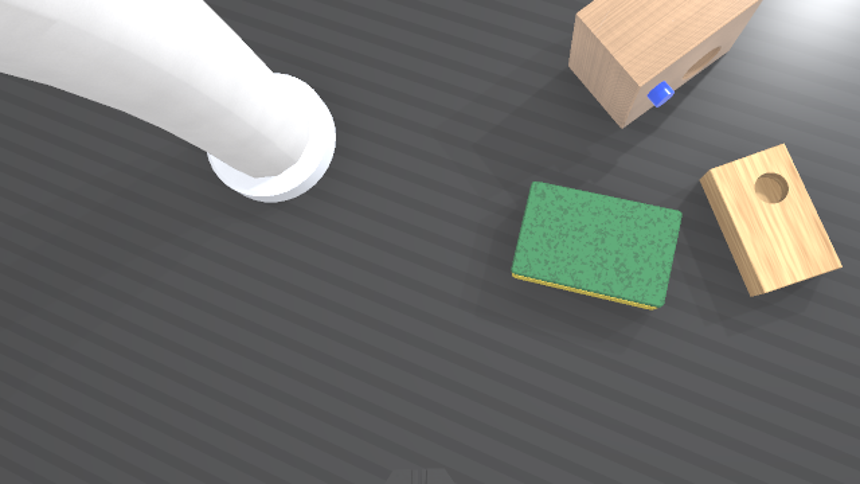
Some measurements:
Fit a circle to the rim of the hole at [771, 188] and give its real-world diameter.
2 centimetres
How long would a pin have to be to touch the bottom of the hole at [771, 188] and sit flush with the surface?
1 centimetre
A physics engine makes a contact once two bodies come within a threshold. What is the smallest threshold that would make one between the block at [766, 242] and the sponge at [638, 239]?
3 centimetres
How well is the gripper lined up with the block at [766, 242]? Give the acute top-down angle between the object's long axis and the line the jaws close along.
72°
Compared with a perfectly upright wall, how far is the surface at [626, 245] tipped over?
90°
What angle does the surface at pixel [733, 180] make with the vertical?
90°
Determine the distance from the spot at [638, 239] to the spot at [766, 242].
7 centimetres
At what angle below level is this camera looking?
77°
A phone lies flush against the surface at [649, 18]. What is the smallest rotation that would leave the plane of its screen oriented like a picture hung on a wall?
90°
